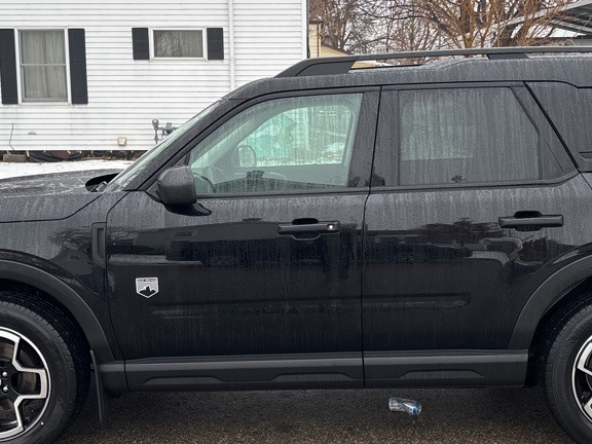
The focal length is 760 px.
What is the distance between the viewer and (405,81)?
3.61m

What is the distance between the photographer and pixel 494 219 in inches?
135

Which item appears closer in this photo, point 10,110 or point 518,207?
point 518,207

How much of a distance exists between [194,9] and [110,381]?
12.2 m

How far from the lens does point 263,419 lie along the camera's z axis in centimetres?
416

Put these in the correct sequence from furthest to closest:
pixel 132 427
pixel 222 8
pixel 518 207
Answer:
1. pixel 222 8
2. pixel 132 427
3. pixel 518 207

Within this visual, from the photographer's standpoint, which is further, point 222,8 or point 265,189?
point 222,8

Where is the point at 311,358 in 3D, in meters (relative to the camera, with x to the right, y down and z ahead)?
(0.08, 0.63, 3.56)

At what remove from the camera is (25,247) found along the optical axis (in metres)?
3.54

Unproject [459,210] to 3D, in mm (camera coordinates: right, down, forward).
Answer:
(751, -55, 3447)

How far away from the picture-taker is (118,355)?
3.59m

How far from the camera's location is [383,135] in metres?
3.58

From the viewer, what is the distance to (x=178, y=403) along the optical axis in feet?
14.5

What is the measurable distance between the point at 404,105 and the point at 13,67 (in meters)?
13.0

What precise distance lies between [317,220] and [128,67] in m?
12.4

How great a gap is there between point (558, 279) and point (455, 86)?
1.02 m

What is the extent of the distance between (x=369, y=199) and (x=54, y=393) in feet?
5.67

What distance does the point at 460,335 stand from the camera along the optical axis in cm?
352

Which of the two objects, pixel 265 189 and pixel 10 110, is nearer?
pixel 265 189

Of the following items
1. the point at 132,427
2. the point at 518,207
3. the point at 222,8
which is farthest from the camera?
the point at 222,8

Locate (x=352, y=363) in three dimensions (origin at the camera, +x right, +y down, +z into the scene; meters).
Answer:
(0.26, 0.65, 3.55)

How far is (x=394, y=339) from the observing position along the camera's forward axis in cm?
354

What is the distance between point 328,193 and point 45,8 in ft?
42.7
